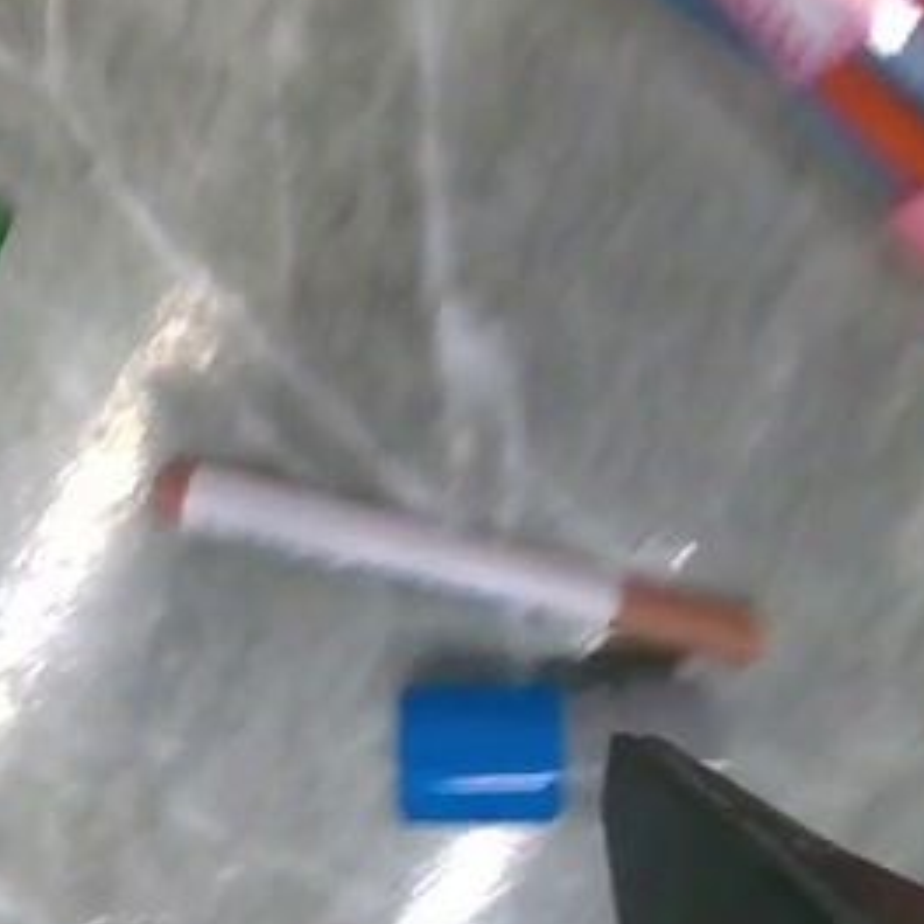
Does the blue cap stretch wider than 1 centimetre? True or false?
true
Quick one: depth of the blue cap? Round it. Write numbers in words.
twenty-six centimetres
